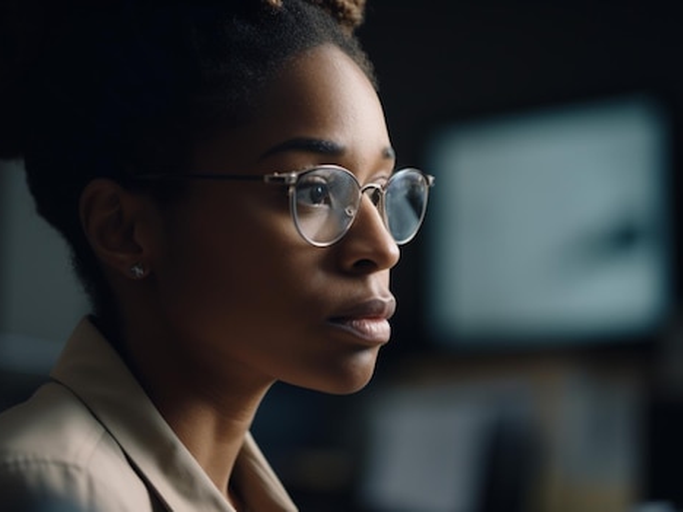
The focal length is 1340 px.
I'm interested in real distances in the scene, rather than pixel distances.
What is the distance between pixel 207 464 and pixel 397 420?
1840mm

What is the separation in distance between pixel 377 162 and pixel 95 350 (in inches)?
10.1

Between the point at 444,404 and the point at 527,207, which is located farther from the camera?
the point at 527,207

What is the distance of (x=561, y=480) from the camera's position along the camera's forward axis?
2.67 metres

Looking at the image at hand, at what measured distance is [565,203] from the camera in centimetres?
361

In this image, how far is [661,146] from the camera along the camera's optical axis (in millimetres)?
3502

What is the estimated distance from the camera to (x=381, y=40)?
162 inches

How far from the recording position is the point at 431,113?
13.1ft

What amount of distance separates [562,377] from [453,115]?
139 centimetres

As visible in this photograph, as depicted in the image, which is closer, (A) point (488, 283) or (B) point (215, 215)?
(B) point (215, 215)

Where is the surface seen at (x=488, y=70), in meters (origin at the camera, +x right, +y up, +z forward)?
(0.43, 0.54, 3.93)

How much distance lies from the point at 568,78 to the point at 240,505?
2.81m

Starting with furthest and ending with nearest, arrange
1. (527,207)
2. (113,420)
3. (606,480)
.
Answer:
(527,207) → (606,480) → (113,420)

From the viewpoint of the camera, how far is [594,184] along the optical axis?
11.7 feet

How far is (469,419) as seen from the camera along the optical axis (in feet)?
9.01

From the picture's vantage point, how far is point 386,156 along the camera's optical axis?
1034mm

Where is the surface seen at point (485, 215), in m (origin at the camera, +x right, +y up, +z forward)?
(0.40, 0.11, 3.78)

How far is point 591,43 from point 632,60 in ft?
0.47

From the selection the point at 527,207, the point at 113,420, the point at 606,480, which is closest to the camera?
the point at 113,420

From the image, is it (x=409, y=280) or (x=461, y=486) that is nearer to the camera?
(x=461, y=486)

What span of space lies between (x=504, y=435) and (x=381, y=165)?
1.73 metres

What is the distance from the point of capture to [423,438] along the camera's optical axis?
9.20ft

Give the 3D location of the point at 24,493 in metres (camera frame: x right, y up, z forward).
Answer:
(-0.20, -0.15, 0.84)
